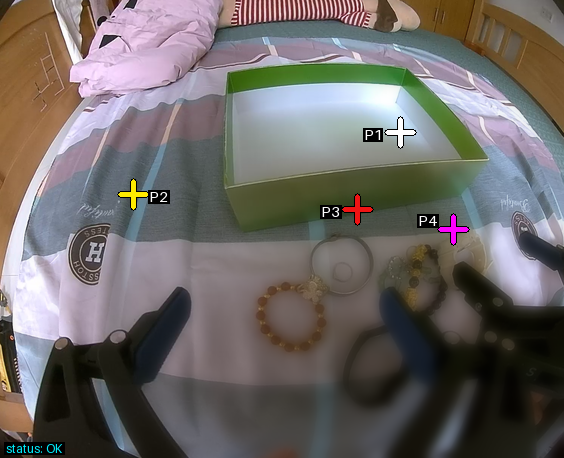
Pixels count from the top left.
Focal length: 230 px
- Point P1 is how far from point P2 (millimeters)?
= 380
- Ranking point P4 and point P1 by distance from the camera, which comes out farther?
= point P1
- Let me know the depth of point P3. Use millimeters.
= 224
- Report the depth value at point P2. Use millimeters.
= 250
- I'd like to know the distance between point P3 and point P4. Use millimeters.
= 127
